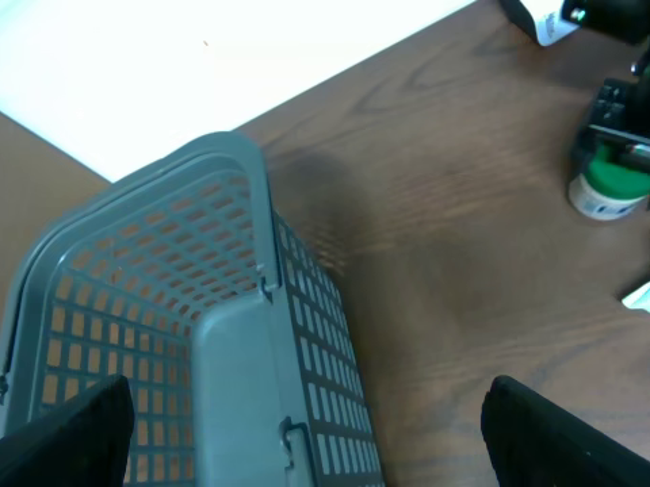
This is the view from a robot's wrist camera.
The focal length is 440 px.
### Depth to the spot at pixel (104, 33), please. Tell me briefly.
62.5 cm or so.

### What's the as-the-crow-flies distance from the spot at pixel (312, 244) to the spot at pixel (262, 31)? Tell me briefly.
About 33.8 cm apart.

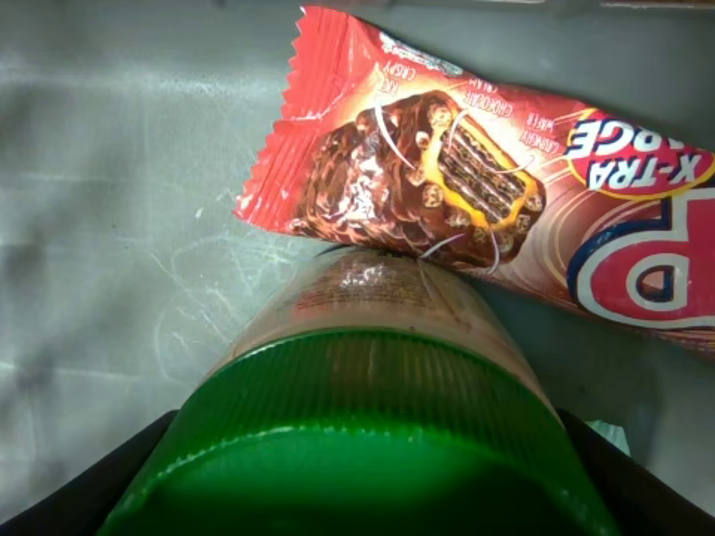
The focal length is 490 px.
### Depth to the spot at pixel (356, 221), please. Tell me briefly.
11.0 cm or so.

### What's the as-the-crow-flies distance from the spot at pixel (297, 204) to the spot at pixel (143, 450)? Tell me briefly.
About 6.0 cm apart.

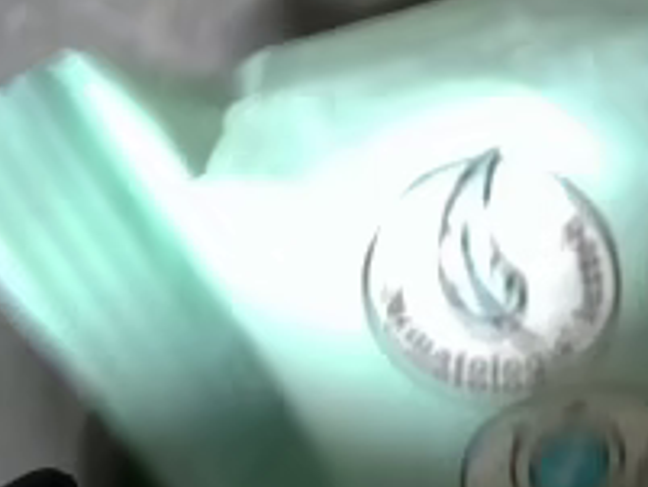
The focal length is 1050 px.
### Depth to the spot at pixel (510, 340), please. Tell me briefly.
7.9 cm or so.

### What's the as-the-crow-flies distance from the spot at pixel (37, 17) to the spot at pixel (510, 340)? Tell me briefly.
About 4.8 cm apart.

